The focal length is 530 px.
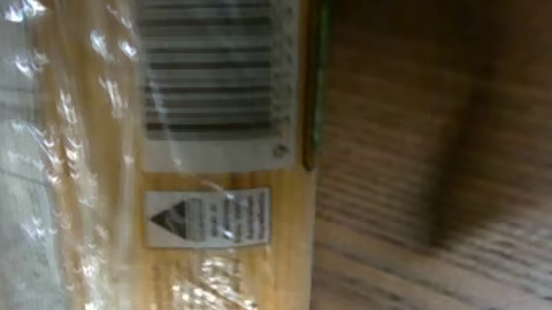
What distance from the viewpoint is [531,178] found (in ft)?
0.343

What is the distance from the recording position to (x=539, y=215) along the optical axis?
106 mm

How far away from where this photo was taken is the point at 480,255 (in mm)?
112

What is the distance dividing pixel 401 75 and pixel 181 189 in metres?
0.049

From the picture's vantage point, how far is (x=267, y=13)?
0.082m

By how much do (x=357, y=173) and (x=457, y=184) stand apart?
0.020 metres

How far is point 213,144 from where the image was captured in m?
0.086

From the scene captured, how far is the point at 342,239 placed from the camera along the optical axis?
0.395 feet

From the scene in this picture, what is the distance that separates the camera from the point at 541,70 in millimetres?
99

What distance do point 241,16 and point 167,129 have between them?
21 millimetres

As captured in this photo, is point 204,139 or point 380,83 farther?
point 380,83

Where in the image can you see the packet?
(188, 284)

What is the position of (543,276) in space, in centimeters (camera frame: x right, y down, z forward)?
(5.3, 2.5, 10.9)

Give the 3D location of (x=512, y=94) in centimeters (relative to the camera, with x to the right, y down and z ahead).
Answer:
(4.2, -1.1, 10.2)

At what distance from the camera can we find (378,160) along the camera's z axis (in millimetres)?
113

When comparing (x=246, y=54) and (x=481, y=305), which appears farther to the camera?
(x=481, y=305)

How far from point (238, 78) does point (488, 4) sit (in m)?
0.048
